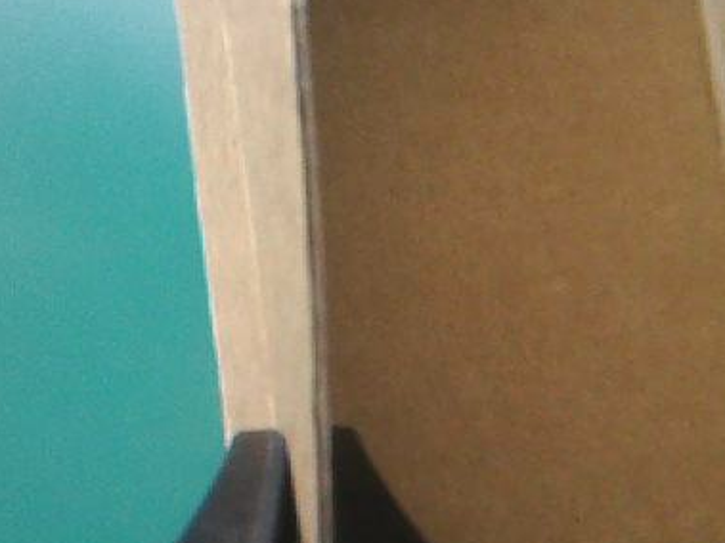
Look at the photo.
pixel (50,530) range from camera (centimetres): 44.9
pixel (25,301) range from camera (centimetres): 44.7
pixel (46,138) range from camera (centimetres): 43.3
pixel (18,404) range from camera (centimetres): 45.6
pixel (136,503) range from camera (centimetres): 41.6
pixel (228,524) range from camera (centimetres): 9.2
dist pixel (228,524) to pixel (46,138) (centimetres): 37.7
